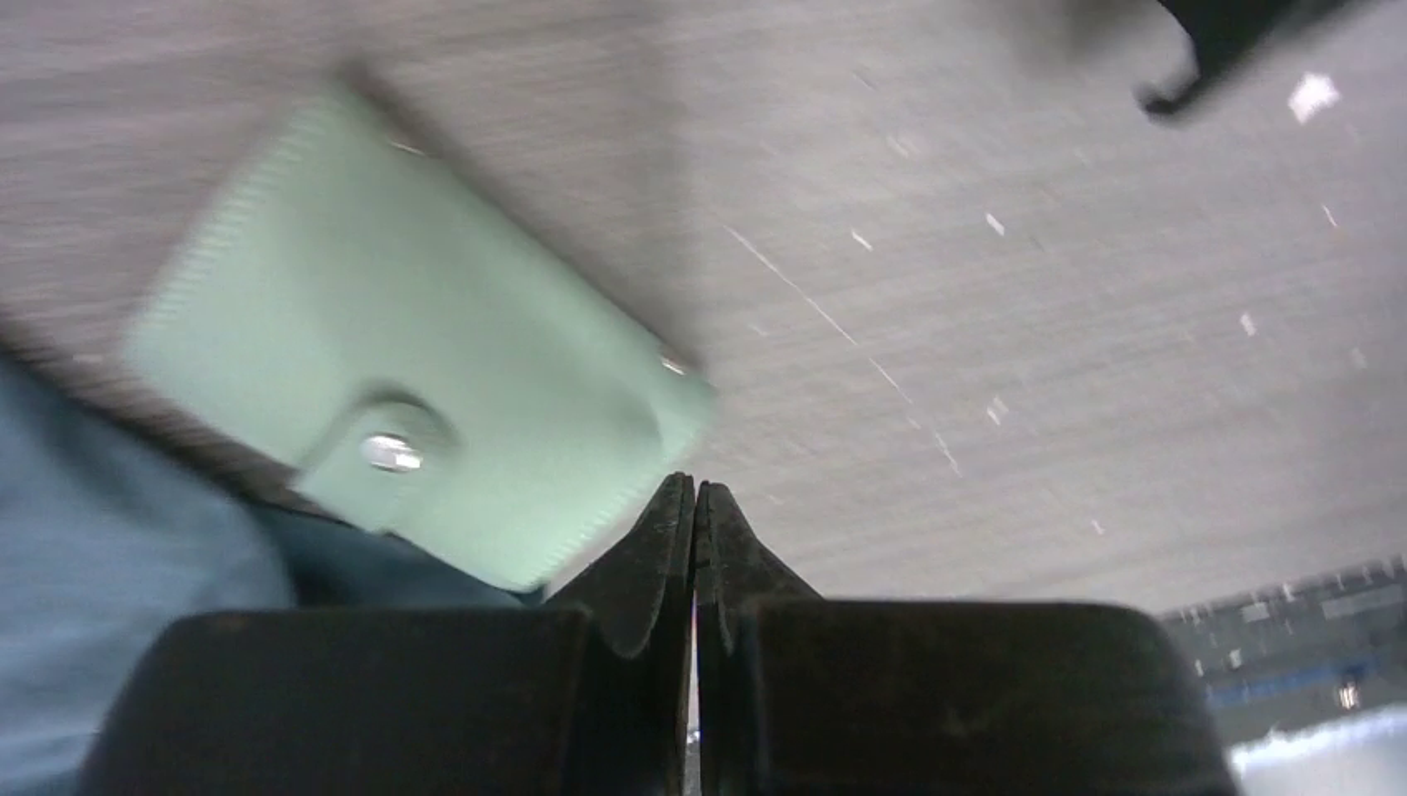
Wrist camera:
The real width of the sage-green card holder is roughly 11.9 cm.
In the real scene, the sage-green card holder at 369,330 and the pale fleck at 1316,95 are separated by 23.3 cm, point to point.
